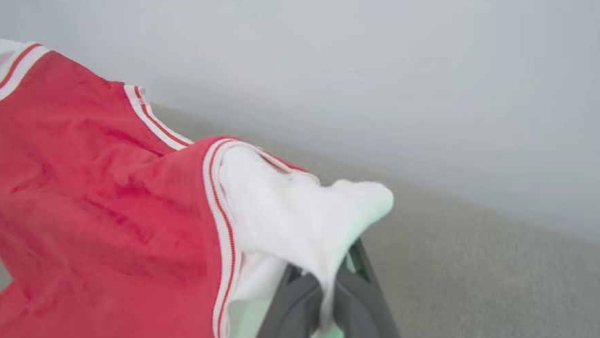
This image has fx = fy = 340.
> If you measured from the camera, would the spot at pixel x=340, y=100 or the spot at pixel x=176, y=89 be closer? Tell me briefly.
That's the spot at pixel x=340, y=100.
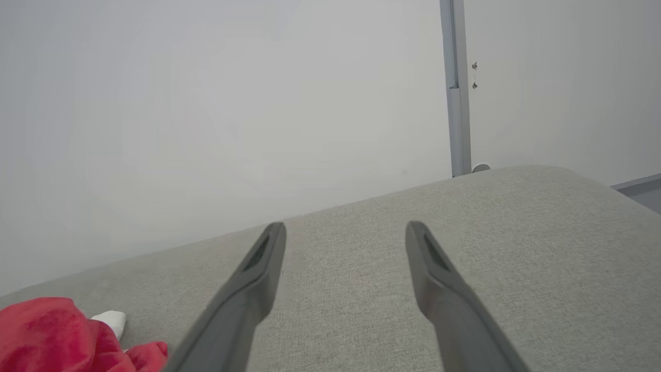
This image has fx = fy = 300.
> If you measured from the camera, would the spot at pixel x=311, y=371 or the spot at pixel x=314, y=103 be closer? Tell me briefly.
That's the spot at pixel x=311, y=371.
